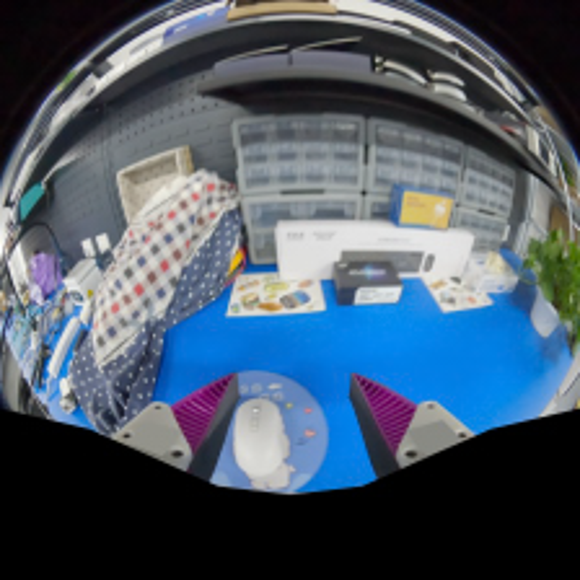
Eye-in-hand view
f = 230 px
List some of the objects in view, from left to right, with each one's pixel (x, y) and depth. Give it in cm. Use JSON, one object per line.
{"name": "checkered cloth bag", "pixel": [141, 280], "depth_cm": 36.6}
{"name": "sticker sheet", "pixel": [252, 293], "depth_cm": 52.1}
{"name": "white computer mouse", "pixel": [262, 446], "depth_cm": 24.6}
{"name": "clear plastic container", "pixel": [262, 211], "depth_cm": 50.8}
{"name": "clear plastic container", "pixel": [262, 249], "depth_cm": 57.2}
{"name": "long white box", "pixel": [306, 249], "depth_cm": 49.7}
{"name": "clear plastic container", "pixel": [327, 151], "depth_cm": 41.7}
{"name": "small black box", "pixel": [356, 283], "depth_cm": 45.1}
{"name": "clear plastic container", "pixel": [376, 208], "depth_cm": 48.9}
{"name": "clear plastic container", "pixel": [400, 154], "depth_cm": 40.0}
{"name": "yellow and blue box", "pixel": [410, 205], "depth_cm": 41.6}
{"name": "sticker sheet", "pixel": [451, 296], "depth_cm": 46.8}

